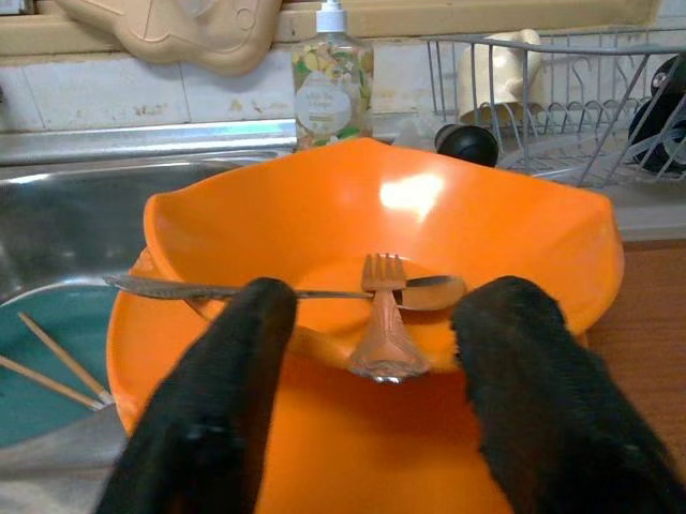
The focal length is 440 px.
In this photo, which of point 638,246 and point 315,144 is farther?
point 315,144

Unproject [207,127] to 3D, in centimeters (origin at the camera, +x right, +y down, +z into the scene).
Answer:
(-16.5, -15.3, 52.7)

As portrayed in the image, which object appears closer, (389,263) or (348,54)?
(389,263)

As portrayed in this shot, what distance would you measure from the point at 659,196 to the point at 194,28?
1.575 feet

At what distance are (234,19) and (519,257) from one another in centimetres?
42.4

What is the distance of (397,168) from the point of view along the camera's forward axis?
266mm

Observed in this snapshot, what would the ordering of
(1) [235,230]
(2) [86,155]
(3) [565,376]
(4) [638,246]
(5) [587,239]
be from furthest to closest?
1. (2) [86,155]
2. (4) [638,246]
3. (1) [235,230]
4. (5) [587,239]
5. (3) [565,376]

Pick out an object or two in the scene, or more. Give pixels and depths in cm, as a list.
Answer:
- copper-coloured fork (379, 320): 17.2 cm
- spoon (436, 295): 21.8 cm

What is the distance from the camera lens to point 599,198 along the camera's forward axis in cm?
19.3

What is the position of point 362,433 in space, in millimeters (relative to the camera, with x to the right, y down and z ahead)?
(7, 64, 152)

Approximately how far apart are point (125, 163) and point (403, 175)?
1.179 ft

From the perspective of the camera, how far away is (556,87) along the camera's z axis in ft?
1.73

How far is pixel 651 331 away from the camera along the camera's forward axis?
0.698ft

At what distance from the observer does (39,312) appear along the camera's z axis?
37.1cm

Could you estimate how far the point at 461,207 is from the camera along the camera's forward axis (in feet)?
0.81

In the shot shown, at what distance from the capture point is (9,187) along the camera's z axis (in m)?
0.46

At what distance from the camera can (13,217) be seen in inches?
18.32

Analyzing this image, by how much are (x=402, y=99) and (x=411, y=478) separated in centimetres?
48.0
